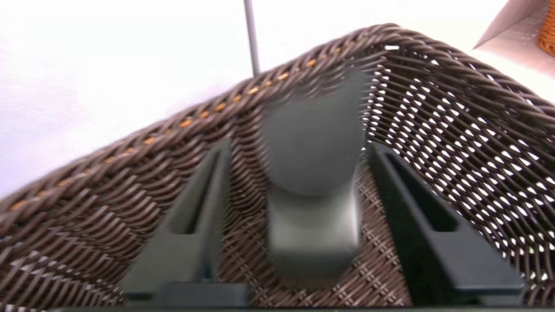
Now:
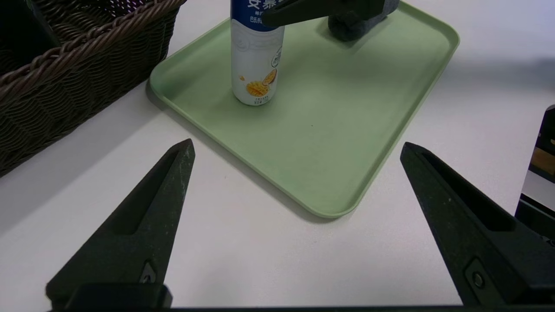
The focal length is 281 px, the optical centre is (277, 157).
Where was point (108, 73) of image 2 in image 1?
out of view
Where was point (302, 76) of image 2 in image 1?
out of view
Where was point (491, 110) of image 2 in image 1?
out of view
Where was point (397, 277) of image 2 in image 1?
out of view
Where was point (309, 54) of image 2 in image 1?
out of view
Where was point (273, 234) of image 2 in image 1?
out of view
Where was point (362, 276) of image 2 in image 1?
out of view
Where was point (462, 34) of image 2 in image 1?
out of view
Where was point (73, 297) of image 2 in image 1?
on the gripper
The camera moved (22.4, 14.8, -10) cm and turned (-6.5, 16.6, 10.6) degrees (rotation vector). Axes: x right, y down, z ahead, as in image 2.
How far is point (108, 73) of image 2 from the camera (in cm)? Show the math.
In image 1: out of view, so can't triangulate
Depth ≈ 26.3 cm
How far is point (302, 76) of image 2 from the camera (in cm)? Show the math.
In image 1: out of view, so can't triangulate
Depth ≈ 35.2 cm
